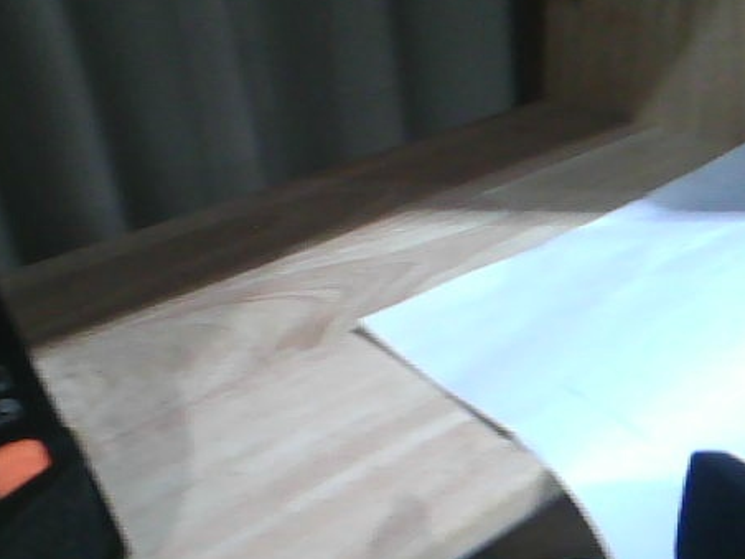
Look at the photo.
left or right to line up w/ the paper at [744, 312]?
right
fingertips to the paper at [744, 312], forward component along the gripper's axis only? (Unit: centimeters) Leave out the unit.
21.6
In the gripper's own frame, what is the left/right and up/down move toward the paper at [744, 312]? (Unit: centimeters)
15.4 to the right, 5.4 down
